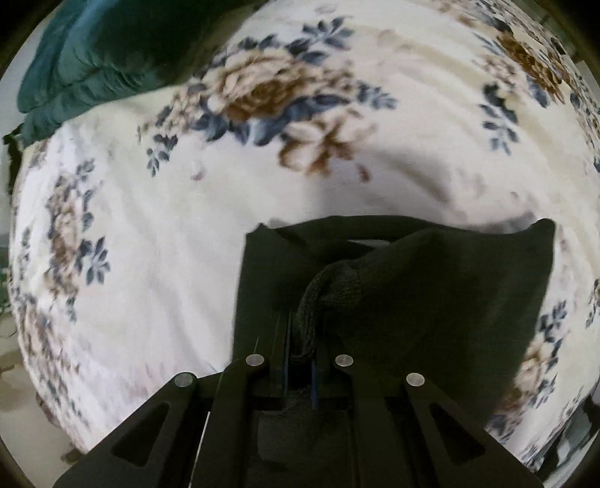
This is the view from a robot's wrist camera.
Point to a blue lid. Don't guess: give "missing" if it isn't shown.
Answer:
missing
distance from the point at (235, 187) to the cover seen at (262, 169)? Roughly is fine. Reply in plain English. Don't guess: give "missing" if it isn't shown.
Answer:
I get 2 cm.
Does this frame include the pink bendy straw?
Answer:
no
